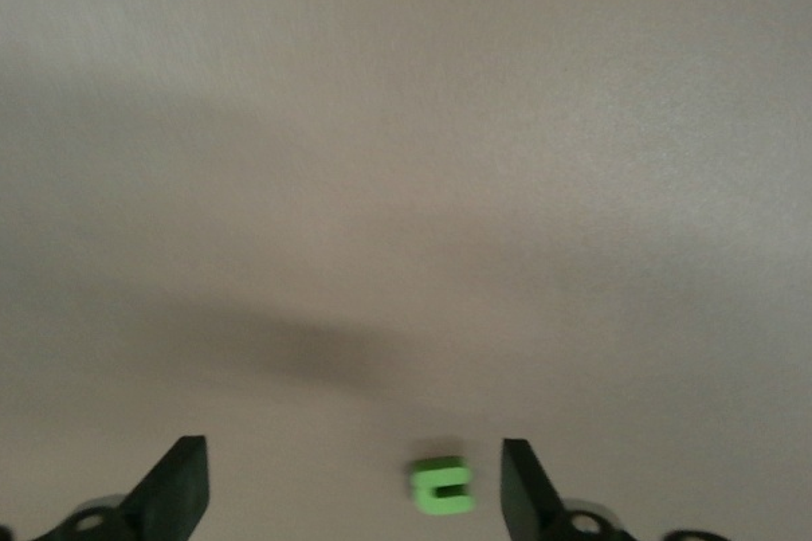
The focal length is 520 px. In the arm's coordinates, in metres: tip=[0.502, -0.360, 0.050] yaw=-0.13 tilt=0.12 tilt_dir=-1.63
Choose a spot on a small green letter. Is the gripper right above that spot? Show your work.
Small green letter: pixel (440, 485)
Where the gripper would land: (361, 389)
Gap right in the image: about 0.033 m
Gap up in the image: about -0.042 m
Image right, in the arm's axes = (cos(yaw), sin(yaw)) = (cos(-0.13), sin(-0.13)) = (0.992, -0.130)
Image up, in the arm's axes = (-sin(yaw), cos(yaw)) = (0.130, 0.992)
Move = gap right * image right + gap up * image up = 0.033 * (0.992, -0.130) + (-0.042) * (0.130, 0.992) = (0.027, -0.046) m
New position = tip + move = (0.502, -0.360) + (0.027, -0.046) = (0.529, -0.406) m
Distance to move = sqrt(0.027^2 + (-0.046)^2) = 0.053 m
Lined up (within 0.02 m)? 0.053 >= 0.02, so no
